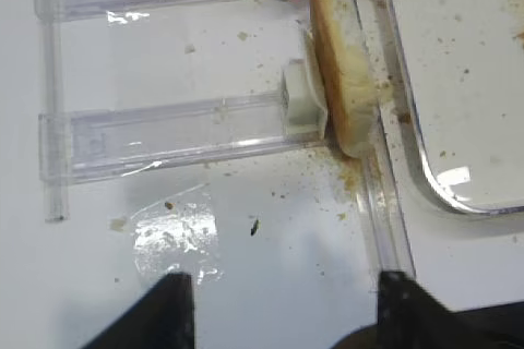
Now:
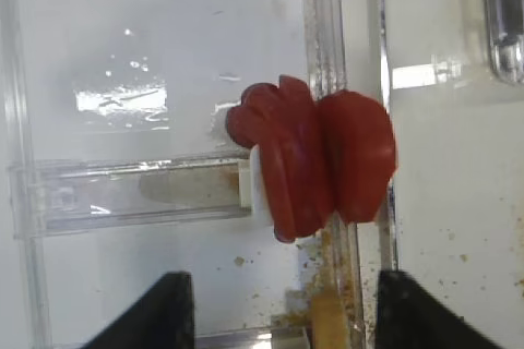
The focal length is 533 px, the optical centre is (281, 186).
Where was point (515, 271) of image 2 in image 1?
[510, 26]
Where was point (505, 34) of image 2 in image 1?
out of view
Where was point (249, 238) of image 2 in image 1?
[251, 15]
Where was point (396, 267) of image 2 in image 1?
[394, 31]
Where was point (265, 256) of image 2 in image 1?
[267, 30]
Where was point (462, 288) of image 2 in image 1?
[461, 45]
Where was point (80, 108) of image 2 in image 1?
out of view
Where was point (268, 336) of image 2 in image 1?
[275, 100]
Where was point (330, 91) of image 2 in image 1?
out of view
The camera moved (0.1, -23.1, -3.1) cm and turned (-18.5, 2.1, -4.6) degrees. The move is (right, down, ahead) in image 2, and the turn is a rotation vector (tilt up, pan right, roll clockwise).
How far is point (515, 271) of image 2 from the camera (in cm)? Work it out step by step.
Match in image 1: (510, 26)
Lens distortion: small
Corrected for the turn = (510, 26) rotated by (18.5, -2.1, 4.6) degrees = (543, -162)
Parallax in y = -162 - 271 = -433 px
Pixels from centre = -162 - 186 = -348 px
Depth = (focal length × move down - pixels from centre × move ahead) / parallax = (533 × (-23.1) - (-348) × (-3.1)) / (-433) = (-12312.3 - 1078.8) / (-433) = -13391.1 / (-433) = 30.9 cm
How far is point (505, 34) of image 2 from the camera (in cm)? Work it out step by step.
Match in image 1: out of view, so can't triangulate
Estimated depth ≈ 27.4 cm
